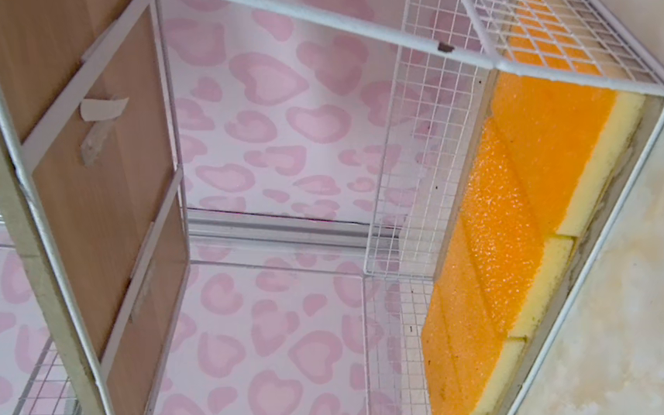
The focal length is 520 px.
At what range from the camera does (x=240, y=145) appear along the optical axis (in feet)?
2.256

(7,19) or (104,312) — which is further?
(104,312)

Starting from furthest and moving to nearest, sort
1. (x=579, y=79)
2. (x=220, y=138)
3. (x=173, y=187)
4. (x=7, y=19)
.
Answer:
(x=220, y=138)
(x=173, y=187)
(x=7, y=19)
(x=579, y=79)

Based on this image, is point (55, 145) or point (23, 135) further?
point (55, 145)

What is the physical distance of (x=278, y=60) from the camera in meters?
0.556

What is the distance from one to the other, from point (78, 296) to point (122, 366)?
75 millimetres

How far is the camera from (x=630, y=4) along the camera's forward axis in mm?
231

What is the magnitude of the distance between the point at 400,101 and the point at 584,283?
0.370 metres

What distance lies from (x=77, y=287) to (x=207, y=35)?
0.324 metres

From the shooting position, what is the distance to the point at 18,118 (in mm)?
227

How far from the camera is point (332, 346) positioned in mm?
786

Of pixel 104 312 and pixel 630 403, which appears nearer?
pixel 630 403

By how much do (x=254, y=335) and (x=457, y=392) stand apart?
1.600ft

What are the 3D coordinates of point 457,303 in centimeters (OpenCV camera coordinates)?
(9.0, 6.4, 35.4)

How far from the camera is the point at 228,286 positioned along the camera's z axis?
81.6cm

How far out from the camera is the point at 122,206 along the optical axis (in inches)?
13.35

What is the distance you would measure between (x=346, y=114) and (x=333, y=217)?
0.238m

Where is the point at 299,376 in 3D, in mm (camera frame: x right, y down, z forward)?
(-40, 231, 765)

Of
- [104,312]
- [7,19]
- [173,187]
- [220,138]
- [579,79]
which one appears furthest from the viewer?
[220,138]

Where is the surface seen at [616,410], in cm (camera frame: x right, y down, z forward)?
(12.9, 8.7, 20.8)

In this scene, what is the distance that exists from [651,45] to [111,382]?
1.066ft

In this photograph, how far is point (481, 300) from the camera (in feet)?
1.003

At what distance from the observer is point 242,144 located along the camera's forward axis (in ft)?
2.241
